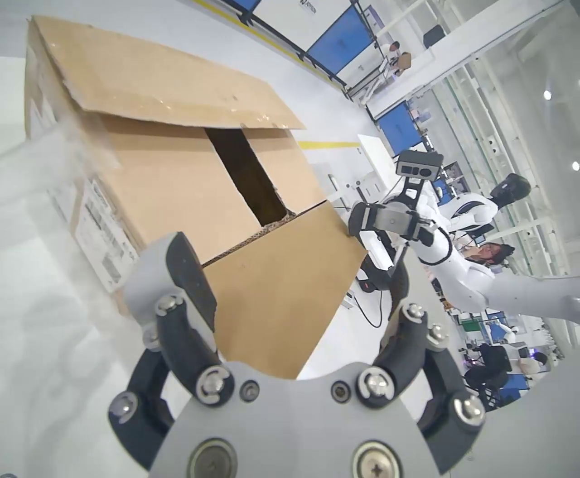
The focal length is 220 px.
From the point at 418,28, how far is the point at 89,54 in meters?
9.24

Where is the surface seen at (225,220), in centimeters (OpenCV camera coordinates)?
(-6.9, -1.8, 21.1)

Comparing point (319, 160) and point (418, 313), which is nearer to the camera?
point (418, 313)

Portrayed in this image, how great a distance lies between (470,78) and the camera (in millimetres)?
6499

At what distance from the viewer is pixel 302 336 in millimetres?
221

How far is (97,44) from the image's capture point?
166 mm

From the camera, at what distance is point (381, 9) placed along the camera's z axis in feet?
19.23

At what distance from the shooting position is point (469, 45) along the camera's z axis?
5149 millimetres

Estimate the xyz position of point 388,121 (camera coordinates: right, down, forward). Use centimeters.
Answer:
(309.6, -397.6, 717.7)

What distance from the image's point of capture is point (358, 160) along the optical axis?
3.80m

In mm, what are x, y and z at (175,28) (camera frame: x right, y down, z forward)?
(-887, -1547, 1471)

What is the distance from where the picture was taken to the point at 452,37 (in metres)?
5.27

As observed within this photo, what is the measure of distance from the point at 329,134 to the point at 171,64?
3326 mm

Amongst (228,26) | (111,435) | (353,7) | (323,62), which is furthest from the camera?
(323,62)

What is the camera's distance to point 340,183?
107.76 inches

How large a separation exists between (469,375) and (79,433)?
4932 mm

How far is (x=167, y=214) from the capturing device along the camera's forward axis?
0.17 meters

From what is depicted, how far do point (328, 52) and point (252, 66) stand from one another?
2.40 meters

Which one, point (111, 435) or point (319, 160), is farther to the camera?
point (319, 160)

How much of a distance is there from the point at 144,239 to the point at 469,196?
6.733 feet

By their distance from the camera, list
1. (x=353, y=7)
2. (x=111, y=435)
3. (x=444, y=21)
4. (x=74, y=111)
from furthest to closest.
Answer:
1. (x=444, y=21)
2. (x=353, y=7)
3. (x=111, y=435)
4. (x=74, y=111)

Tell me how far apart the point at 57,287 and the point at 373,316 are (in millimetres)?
2245

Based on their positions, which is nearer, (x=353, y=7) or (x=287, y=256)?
(x=287, y=256)
